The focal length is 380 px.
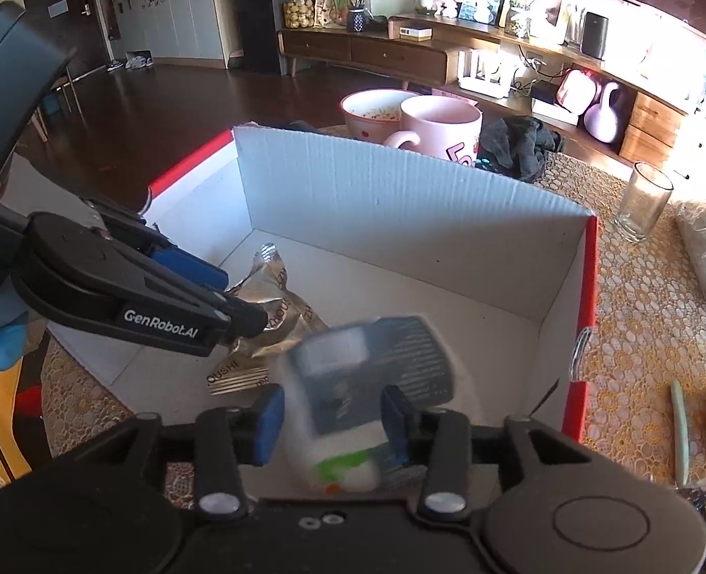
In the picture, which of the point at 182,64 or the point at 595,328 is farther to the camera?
the point at 182,64

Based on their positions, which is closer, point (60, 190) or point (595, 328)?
point (60, 190)

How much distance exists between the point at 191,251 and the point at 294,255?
0.09 meters

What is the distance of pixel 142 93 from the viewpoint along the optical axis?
245.4 centimetres

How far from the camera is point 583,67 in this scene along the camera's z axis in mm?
1164

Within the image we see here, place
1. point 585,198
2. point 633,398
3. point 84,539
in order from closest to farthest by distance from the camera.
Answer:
point 84,539, point 633,398, point 585,198

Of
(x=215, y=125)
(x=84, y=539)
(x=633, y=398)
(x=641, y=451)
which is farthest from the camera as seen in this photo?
(x=215, y=125)

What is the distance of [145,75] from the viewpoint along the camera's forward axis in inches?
113.71

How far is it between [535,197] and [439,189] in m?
0.06

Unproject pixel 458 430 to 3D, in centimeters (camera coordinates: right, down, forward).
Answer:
(2.5, 3.3, 8.2)

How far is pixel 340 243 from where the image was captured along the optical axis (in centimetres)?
31.6

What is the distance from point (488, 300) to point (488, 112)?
1762mm

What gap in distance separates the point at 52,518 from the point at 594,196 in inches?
20.91

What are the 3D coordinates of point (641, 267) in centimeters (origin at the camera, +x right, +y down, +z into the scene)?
(30.5, -2.4, 31.9)

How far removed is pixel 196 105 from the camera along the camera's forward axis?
2043mm

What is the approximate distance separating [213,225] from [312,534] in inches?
11.36

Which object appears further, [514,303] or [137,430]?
[514,303]

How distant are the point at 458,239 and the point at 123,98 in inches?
130.61

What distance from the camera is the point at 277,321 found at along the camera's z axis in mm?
233

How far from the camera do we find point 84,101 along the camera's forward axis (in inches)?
106.58

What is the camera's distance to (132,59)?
3218 mm

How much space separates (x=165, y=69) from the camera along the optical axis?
9.507 feet

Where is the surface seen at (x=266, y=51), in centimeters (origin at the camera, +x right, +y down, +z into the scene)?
(-55.3, -157.1, 213.7)
